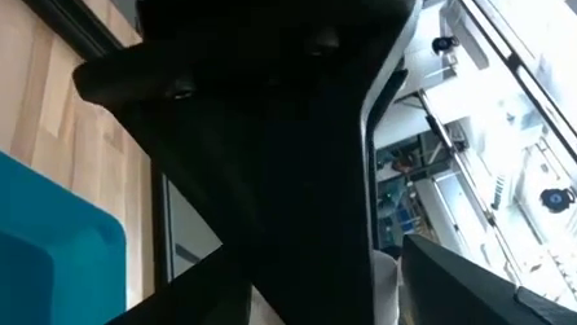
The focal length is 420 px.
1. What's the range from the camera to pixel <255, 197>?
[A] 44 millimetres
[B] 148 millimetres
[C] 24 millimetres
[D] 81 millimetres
D
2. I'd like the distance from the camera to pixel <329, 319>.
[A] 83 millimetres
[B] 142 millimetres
A
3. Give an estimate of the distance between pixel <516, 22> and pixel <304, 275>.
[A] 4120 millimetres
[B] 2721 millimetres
A
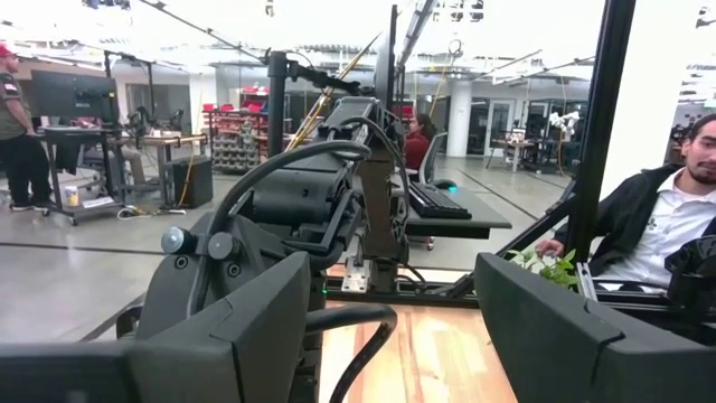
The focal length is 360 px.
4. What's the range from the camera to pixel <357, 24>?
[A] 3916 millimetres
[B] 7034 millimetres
A
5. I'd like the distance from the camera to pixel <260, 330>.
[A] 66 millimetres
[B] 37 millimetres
A
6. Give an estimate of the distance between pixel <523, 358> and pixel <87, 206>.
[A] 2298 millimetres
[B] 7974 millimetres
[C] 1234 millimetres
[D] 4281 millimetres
D
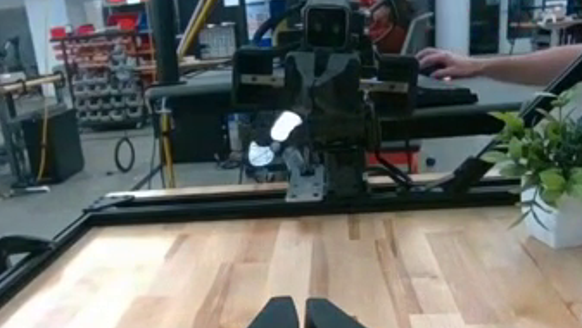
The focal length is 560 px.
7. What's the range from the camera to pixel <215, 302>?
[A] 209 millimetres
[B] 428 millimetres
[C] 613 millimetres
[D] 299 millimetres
B
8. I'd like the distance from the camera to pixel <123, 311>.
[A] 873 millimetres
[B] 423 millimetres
B
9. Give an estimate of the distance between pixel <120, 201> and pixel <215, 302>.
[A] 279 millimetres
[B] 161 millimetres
A
